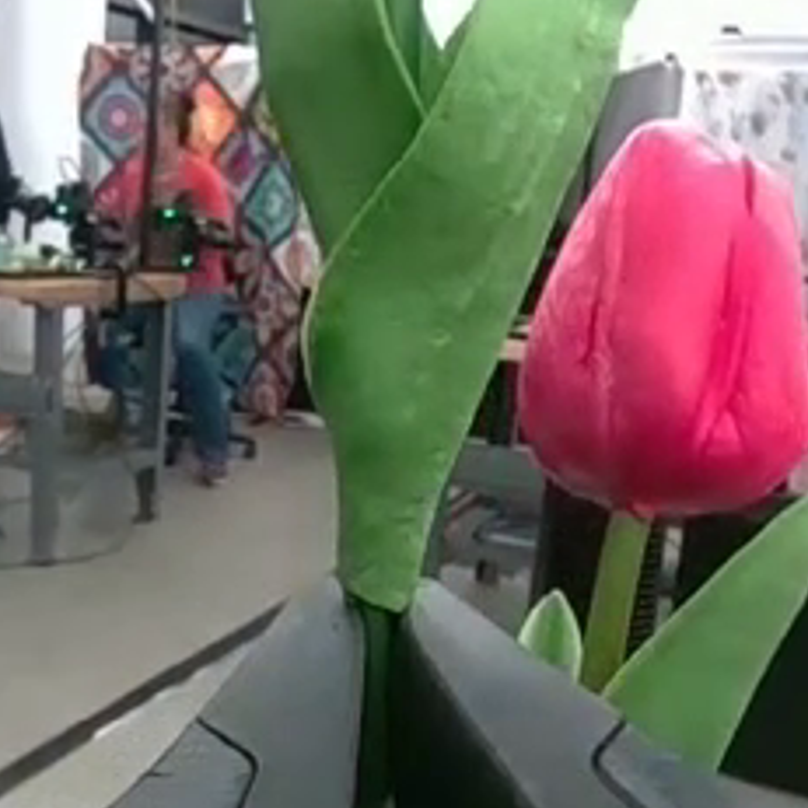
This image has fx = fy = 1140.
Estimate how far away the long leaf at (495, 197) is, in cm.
9.9
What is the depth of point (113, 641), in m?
2.852
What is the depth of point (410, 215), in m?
0.099
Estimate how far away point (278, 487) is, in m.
4.341
